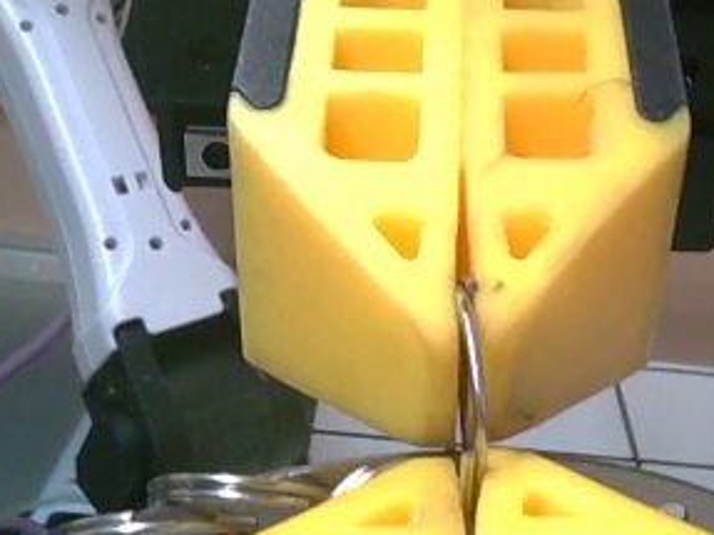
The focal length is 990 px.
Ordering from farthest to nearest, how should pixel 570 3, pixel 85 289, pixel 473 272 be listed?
pixel 85 289 > pixel 570 3 > pixel 473 272

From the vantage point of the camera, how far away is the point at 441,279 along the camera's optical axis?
0.093 metres

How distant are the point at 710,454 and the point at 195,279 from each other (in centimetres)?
35.8

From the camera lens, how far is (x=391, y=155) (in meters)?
0.111

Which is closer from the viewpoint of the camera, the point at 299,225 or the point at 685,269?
the point at 299,225

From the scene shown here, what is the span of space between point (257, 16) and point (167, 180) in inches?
2.69

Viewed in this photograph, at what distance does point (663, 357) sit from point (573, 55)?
663mm

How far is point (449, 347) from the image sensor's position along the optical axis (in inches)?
3.56

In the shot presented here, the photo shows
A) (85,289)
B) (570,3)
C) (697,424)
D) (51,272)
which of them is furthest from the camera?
(51,272)

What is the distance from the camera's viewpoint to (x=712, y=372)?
69.0 centimetres

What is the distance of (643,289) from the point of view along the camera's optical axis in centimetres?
11.0

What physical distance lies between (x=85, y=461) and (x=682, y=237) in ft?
1.043

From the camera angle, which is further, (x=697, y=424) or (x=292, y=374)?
(x=697, y=424)

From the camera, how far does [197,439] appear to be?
1.324 ft

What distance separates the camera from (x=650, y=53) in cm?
11.2

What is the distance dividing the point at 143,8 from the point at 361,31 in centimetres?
5.3

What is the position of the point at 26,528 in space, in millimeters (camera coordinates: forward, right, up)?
(523, -163, -128)

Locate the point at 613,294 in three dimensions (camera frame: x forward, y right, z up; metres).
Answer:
(0.104, 0.027, -0.003)

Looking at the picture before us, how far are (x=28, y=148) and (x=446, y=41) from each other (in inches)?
14.40

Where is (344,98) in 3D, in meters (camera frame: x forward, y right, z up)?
(0.108, -0.001, 0.019)

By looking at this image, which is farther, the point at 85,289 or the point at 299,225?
the point at 85,289

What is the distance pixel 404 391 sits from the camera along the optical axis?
96mm

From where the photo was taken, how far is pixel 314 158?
0.103 m
